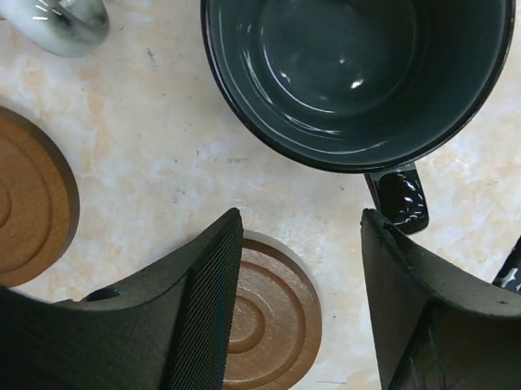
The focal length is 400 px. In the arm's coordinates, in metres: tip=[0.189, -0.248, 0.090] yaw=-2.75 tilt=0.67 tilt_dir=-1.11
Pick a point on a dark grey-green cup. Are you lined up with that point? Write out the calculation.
Dark grey-green cup: pixel (356, 48)
Where the gripper would land, going straight down: (308, 174)
Error right in the image ≈ 0.023 m
Error up in the image ≈ 0.066 m
Image right, in the arm's axes = (cos(yaw), sin(yaw)) = (cos(-2.75), sin(-2.75)) = (-0.924, -0.382)
Image up, in the arm's axes = (-sin(yaw), cos(yaw)) = (0.382, -0.924)
Move = error right * image right + error up * image up = 0.023 * (-0.924, -0.382) + 0.066 * (0.382, -0.924) = (0.004, -0.070) m
Target = tip + move = (0.189, -0.248) + (0.004, -0.070) = (0.193, -0.318) m
Distance to move = sqrt(0.004^2 + (-0.070)^2) = 0.070 m
Lined up (within 0.02 m)? 0.070 >= 0.02, so no
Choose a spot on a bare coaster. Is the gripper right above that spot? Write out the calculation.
Bare coaster: pixel (273, 317)
Where the gripper would land, going straight down: (308, 174)
Error right in the image ≈ -0.020 m
Error up in the image ≈ -0.087 m
Image right, in the arm's axes = (cos(yaw), sin(yaw)) = (cos(-2.75), sin(-2.75)) = (-0.924, -0.382)
Image up, in the arm's axes = (-sin(yaw), cos(yaw)) = (0.382, -0.924)
Move = error right * image right + error up * image up = -0.020 * (-0.924, -0.382) + (-0.087) * (0.382, -0.924) = (-0.015, 0.088) m
Target = tip + move = (0.189, -0.248) + (-0.015, 0.088) = (0.174, -0.160) m
Distance to move = sqrt((-0.015)^2 + 0.088^2) = 0.089 m
Lined up (within 0.02 m)? 0.089 >= 0.02, so no
